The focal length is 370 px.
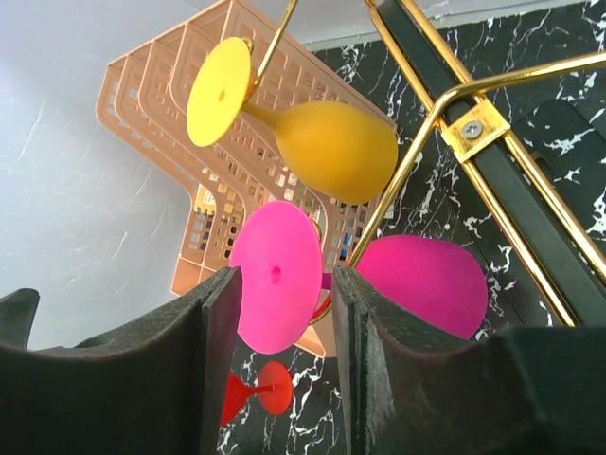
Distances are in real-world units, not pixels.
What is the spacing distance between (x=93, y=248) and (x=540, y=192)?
0.73 meters

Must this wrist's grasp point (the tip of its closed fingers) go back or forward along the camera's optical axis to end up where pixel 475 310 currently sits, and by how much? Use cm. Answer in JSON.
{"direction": "forward", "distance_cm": 10.4}

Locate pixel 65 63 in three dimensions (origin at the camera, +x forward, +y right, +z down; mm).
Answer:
(587, -379, -268)

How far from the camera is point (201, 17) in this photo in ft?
1.16

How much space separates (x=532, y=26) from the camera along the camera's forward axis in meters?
0.41

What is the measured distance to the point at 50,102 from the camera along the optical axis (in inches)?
23.08

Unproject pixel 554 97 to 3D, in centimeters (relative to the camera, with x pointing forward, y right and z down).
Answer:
(37.7, 25.7, -13.7)

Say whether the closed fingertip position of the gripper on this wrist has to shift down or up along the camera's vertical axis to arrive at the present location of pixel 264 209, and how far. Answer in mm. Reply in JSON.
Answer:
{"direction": "up", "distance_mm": 28}

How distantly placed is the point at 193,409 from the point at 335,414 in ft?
1.43

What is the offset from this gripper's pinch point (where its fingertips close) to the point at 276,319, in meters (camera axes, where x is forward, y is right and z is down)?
(0.030, -0.005, 0.026)

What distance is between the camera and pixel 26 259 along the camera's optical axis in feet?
2.02

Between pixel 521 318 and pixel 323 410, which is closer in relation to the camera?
pixel 521 318

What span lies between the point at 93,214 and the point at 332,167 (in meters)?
0.54

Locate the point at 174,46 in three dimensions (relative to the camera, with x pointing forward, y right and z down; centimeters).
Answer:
(42.2, -14.7, -21.0)

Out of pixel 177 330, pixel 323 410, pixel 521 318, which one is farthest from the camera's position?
pixel 323 410

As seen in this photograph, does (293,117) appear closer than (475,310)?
No

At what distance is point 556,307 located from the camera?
0.11m

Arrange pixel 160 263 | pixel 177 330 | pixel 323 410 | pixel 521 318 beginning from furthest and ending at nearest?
1. pixel 160 263
2. pixel 323 410
3. pixel 521 318
4. pixel 177 330

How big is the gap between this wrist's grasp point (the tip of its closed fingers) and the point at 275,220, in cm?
4.9

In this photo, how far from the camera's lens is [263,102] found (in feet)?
1.14

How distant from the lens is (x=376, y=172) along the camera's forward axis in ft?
1.06

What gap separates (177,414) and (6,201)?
673mm

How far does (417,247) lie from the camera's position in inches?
9.65

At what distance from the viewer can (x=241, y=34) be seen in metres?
0.32

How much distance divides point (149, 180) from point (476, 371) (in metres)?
0.76

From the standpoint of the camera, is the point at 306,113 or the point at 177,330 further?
the point at 306,113

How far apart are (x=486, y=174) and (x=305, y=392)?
0.46m
